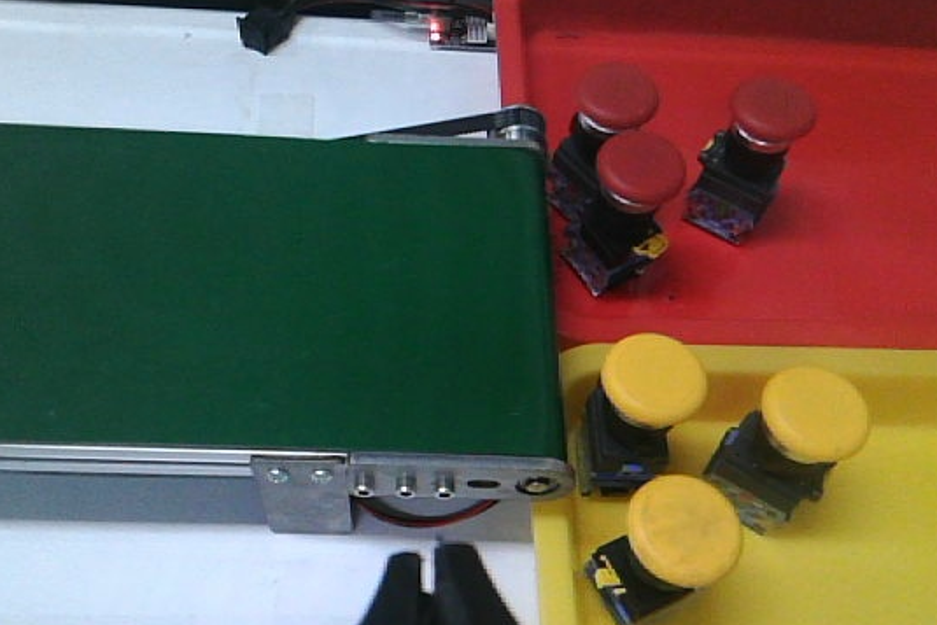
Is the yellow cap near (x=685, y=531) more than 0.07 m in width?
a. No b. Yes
a
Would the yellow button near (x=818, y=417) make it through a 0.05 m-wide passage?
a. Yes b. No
a
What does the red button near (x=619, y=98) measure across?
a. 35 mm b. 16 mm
a
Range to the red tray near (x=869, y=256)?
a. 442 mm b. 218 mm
a
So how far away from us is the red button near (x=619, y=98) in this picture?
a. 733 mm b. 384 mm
b
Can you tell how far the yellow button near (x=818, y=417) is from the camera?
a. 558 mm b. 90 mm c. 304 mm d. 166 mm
c
